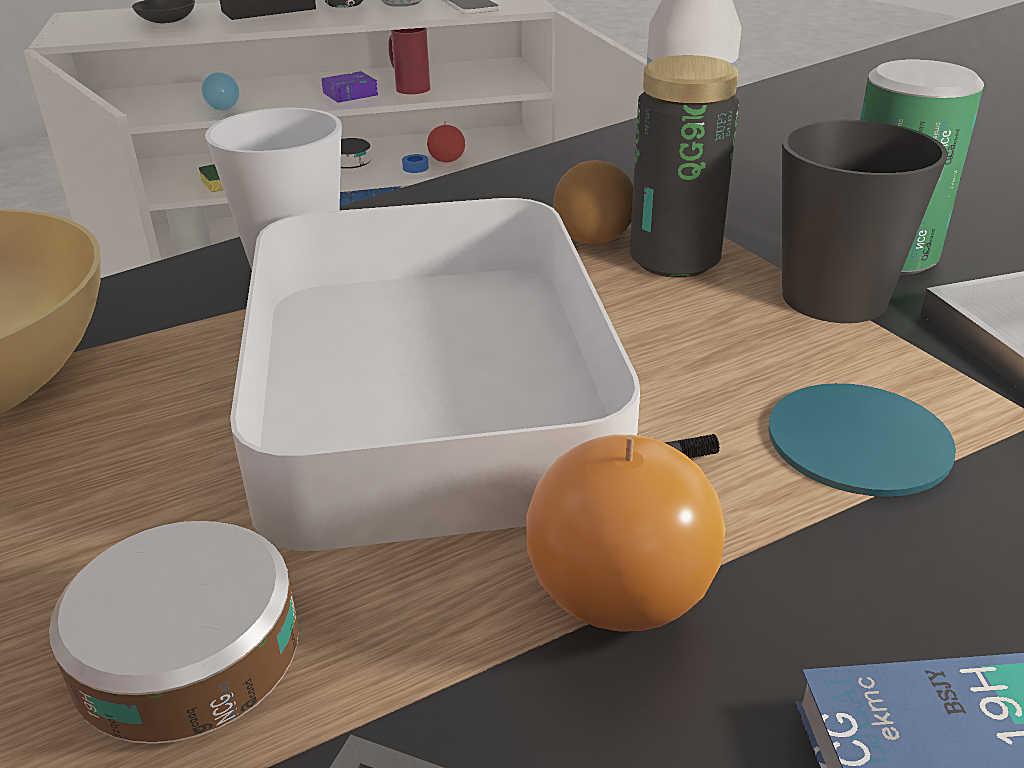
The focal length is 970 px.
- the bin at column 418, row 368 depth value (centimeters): 54
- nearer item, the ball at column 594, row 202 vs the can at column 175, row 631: can
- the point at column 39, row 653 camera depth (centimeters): 38
